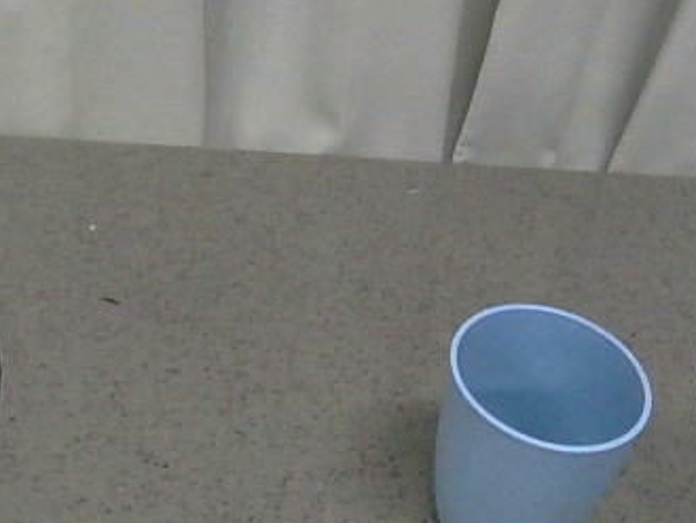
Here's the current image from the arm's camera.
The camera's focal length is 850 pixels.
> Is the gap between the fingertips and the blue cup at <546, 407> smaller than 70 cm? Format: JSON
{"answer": true}
